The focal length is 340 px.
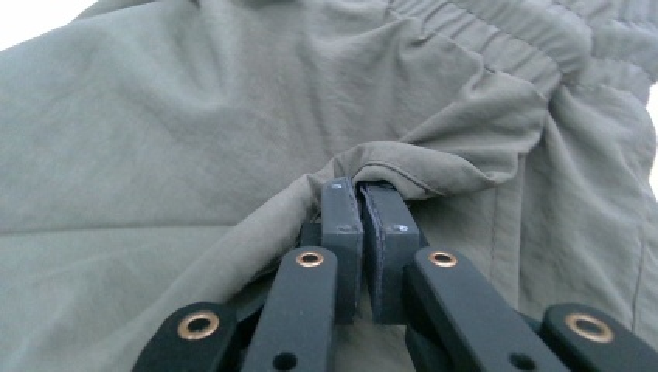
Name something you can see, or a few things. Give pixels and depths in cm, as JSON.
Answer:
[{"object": "elastic waistband", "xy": [497, 39], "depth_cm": 14.4}]

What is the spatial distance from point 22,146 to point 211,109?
8.2cm

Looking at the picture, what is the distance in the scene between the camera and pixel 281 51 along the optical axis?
16.3 cm

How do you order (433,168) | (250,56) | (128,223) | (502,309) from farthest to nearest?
(250,56) > (128,223) > (433,168) > (502,309)

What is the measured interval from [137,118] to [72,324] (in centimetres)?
8.7

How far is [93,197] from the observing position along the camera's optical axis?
0.435ft

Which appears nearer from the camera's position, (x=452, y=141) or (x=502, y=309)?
(x=502, y=309)

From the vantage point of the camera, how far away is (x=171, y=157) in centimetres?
13.8

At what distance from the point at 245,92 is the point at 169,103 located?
0.035 meters

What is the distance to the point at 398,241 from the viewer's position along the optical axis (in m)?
0.078

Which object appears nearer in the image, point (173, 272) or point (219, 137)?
point (173, 272)

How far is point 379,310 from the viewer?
0.081 meters

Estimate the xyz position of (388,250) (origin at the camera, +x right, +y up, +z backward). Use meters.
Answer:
(0.014, -0.015, -0.078)

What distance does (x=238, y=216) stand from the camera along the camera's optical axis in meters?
0.125

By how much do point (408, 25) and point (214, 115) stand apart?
93mm

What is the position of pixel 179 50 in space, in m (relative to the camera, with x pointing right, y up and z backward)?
(-0.074, 0.067, -0.167)

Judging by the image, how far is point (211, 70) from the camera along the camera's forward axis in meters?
0.161

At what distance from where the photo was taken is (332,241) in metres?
0.080
